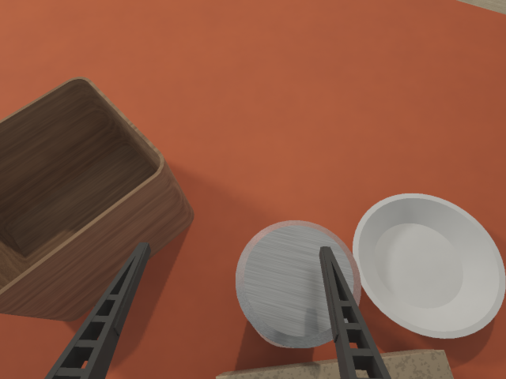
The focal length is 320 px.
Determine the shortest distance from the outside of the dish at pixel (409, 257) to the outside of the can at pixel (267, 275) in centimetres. 3.3 centimetres
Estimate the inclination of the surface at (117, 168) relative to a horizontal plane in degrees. 0 deg
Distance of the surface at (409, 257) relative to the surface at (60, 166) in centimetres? 31.7 centimetres
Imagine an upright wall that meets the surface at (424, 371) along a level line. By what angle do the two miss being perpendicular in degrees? 0 deg
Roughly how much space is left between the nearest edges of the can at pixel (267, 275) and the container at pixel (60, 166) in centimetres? 8.3 centimetres
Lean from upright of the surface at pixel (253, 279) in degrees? 90 deg
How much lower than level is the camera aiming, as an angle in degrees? 63 deg
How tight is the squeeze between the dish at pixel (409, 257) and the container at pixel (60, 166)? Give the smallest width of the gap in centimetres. 13.9 centimetres
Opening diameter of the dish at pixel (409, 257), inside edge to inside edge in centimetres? 10.4 centimetres
